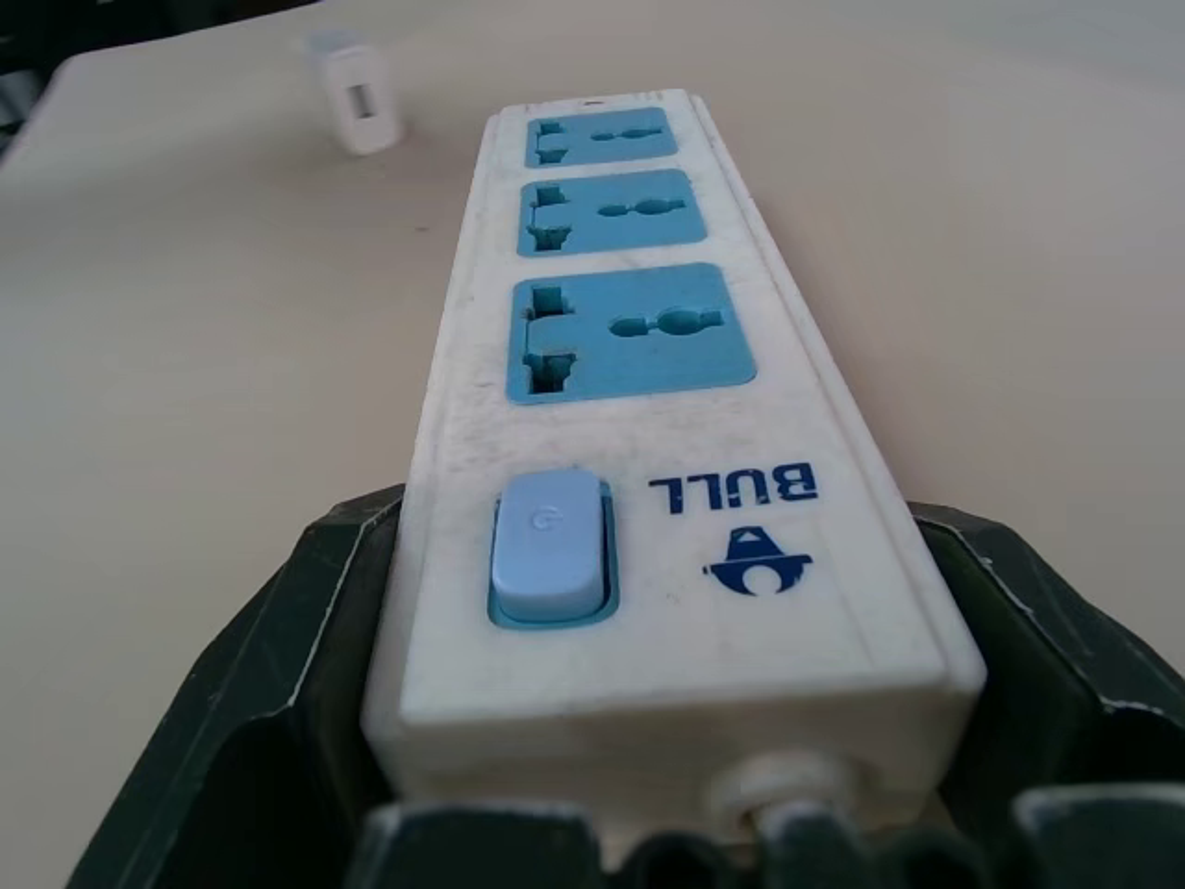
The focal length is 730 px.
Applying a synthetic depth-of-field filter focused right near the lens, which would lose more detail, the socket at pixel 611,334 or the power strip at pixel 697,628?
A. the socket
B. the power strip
A
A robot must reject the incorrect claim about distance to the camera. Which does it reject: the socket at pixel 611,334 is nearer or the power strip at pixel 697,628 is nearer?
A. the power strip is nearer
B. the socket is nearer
B
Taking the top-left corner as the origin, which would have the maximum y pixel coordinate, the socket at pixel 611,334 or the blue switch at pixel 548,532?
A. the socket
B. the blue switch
B
